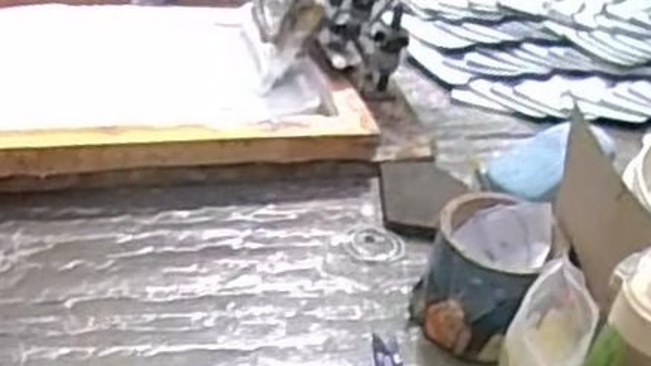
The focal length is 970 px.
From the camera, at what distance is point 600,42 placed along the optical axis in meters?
1.27

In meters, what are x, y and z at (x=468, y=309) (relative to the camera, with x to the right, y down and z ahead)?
(0.115, 0.102, 0.780)

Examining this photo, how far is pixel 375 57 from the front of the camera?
1.08m

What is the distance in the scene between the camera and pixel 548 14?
4.291 ft

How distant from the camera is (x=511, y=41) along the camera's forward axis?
1.25 metres

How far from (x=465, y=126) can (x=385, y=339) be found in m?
0.39

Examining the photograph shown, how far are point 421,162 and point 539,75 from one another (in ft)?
0.86

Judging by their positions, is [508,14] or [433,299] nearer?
[433,299]

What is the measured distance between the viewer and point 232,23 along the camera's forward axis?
1.19 m

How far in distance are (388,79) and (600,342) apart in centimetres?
51.3

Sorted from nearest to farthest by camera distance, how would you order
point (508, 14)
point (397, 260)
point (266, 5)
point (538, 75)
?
point (397, 260), point (266, 5), point (538, 75), point (508, 14)

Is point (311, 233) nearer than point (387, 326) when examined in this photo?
No

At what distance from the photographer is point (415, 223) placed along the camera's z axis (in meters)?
0.93

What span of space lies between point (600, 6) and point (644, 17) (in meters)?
0.06

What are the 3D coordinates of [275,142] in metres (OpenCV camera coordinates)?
(-0.048, -0.038, 0.942)

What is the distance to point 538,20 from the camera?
4.237 feet

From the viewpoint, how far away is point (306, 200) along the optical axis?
95.9 cm

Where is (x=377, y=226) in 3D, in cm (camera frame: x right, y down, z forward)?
(4.9, 4.1, 92.8)

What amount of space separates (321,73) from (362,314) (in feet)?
0.92

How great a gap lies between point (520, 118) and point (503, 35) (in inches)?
6.62

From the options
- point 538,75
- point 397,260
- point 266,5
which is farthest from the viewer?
point 538,75

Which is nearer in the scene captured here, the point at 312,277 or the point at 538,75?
the point at 312,277

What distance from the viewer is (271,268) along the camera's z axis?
0.88 m
